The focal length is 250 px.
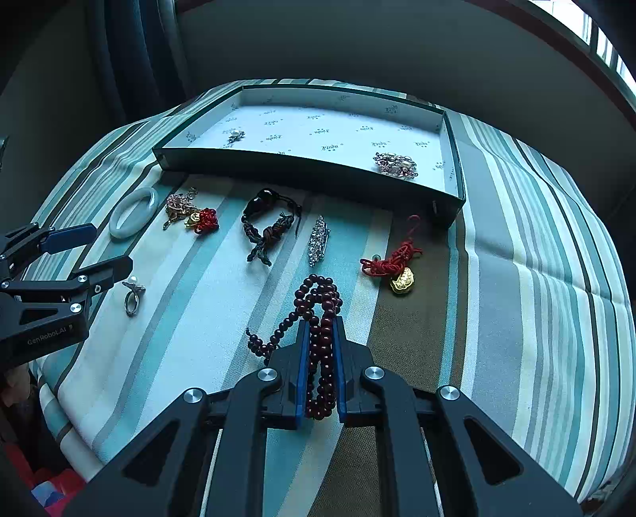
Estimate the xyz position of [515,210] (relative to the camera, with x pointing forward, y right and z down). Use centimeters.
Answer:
(20.5, 22.0, -6.3)

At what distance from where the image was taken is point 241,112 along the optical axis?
314mm

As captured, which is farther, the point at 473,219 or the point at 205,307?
the point at 473,219

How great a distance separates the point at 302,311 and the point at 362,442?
0.272ft

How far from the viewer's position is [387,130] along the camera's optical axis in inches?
10.82

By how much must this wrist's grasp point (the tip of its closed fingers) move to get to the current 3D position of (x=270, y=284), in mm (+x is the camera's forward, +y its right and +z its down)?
(32, -35, -24)

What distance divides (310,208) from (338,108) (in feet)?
0.72

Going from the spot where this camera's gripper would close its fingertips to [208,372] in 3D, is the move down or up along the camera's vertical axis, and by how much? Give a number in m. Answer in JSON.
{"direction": "down", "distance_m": 0.029}

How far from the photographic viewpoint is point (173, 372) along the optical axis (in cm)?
12.7

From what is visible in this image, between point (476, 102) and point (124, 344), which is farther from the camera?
point (476, 102)

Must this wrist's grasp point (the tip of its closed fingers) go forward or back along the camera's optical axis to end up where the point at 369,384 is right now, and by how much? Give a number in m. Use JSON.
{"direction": "back", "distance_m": 0.057}

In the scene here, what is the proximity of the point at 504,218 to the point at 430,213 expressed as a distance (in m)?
0.10

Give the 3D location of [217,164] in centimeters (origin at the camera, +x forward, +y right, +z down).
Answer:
(20.8, -10.1, -10.0)

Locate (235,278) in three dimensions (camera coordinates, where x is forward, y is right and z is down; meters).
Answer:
(0.164, -0.060, 0.008)

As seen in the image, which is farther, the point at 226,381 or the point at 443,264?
the point at 443,264

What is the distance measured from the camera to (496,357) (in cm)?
12.8

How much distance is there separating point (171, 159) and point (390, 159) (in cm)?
23.8

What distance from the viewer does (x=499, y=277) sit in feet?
0.52

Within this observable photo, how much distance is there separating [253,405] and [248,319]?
3.61 inches

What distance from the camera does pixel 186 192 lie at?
215 millimetres

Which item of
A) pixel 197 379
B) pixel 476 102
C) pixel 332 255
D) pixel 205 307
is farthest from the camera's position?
pixel 476 102

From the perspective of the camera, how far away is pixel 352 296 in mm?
157

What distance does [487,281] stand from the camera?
0.16 m

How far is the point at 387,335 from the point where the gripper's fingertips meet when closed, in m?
0.04

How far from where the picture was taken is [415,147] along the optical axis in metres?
0.25

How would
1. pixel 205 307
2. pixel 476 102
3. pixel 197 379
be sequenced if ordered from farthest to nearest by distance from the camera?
1. pixel 476 102
2. pixel 205 307
3. pixel 197 379

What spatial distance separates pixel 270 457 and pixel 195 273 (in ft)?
0.45
